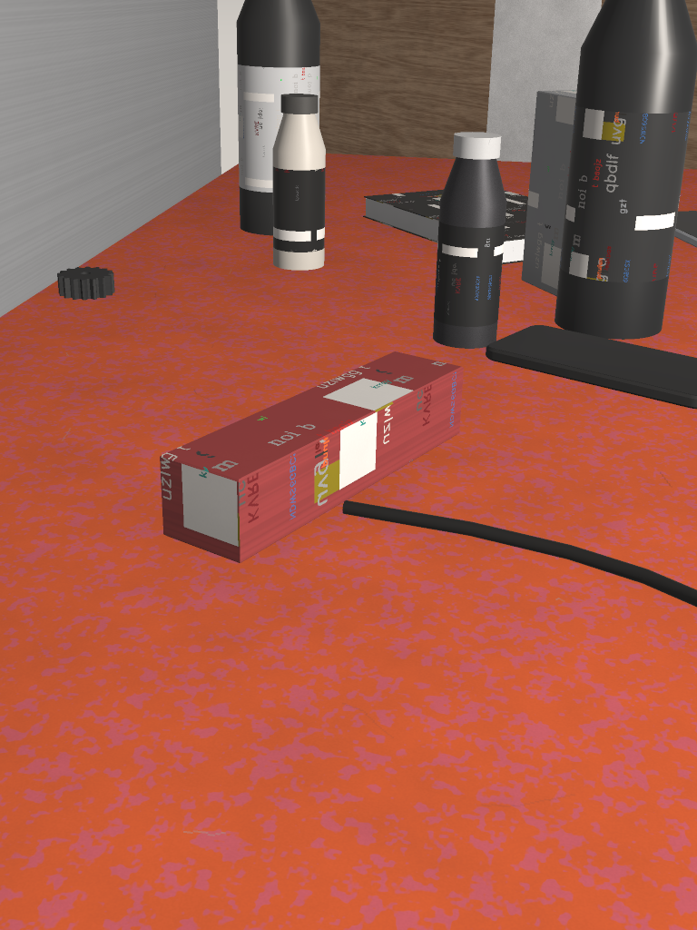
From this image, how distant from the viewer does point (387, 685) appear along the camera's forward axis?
39.4 cm

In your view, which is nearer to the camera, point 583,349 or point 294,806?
point 294,806

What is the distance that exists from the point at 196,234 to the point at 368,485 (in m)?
0.585

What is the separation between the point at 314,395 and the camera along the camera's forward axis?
551 mm

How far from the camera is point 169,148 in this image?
53.22 inches

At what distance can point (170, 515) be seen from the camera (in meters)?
0.488

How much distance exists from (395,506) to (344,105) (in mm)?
5201

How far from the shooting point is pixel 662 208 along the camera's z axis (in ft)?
2.461

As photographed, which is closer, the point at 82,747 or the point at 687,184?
the point at 82,747

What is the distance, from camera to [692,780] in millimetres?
351

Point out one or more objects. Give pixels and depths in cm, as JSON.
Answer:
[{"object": "gear", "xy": [85, 282], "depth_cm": 84.0}, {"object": "box", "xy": [307, 454], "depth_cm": 49.4}]

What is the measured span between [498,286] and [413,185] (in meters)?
0.624

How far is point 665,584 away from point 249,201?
712 mm

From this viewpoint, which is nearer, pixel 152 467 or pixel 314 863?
pixel 314 863

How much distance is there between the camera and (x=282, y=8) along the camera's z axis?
3.253 feet

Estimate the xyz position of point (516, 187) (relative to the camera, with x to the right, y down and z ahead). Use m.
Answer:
(0.200, -0.329, 1.340)

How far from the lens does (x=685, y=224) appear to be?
1.113 metres

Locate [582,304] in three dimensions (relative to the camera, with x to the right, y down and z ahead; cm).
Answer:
(16.2, -11.1, 78.1)
